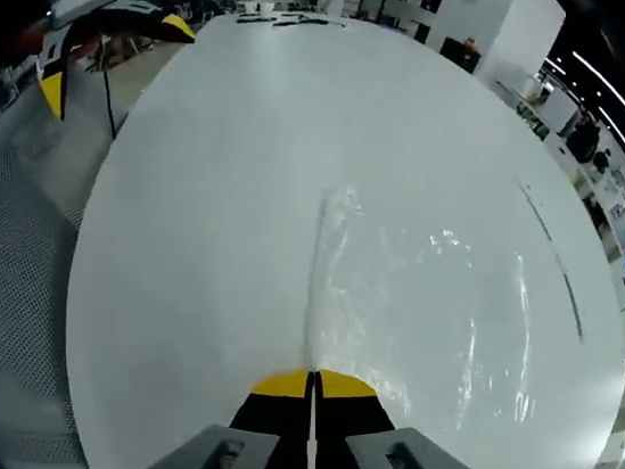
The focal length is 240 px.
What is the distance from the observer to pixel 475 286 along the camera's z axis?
0.171 meters

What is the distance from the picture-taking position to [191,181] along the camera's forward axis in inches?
7.22

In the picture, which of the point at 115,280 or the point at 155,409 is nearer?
the point at 155,409

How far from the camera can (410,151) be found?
25.0 centimetres

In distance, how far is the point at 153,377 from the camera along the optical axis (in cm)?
10.4

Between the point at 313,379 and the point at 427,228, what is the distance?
15.8 cm

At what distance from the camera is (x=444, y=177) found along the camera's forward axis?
23.8cm

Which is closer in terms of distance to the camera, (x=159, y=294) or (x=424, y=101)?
(x=159, y=294)

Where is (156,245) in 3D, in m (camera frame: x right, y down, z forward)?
(-0.114, 0.006, 0.149)

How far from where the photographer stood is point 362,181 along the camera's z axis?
209 millimetres

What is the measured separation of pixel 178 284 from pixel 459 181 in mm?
297

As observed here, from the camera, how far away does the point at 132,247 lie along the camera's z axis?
0.145m

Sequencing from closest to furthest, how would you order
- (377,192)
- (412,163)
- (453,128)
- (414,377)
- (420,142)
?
(414,377), (377,192), (412,163), (420,142), (453,128)

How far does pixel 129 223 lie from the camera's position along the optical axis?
0.506 feet

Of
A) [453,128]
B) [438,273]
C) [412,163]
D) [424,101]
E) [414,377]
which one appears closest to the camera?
[414,377]

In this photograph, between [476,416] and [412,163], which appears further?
[412,163]

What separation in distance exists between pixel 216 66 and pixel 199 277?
0.397 metres

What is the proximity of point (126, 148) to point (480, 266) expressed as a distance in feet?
1.274

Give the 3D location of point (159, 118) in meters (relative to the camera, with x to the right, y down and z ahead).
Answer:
(-0.189, -0.150, 0.231)

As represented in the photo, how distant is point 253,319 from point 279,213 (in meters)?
0.080

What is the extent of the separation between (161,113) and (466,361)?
16.43 inches

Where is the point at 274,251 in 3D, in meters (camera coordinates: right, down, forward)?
(-0.025, 0.011, 0.161)

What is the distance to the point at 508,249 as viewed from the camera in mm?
202
